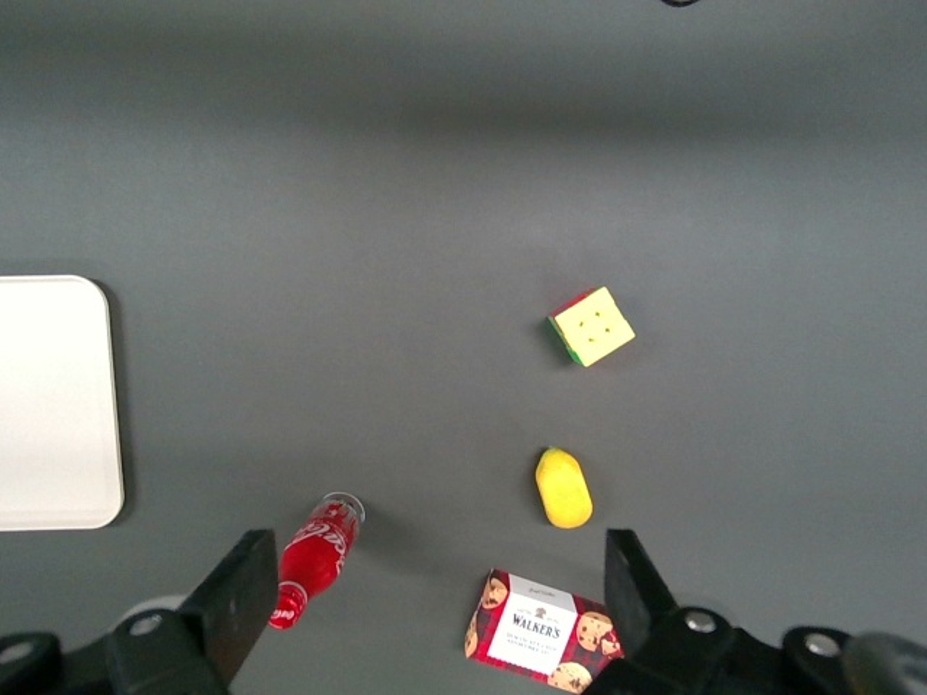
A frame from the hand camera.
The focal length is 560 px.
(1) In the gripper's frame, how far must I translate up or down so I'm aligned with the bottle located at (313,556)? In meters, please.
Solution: 0.166 meters down
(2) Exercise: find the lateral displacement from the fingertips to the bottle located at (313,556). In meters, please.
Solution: 0.126 meters left
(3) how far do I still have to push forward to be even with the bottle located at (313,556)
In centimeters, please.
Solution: 30.2 centimeters
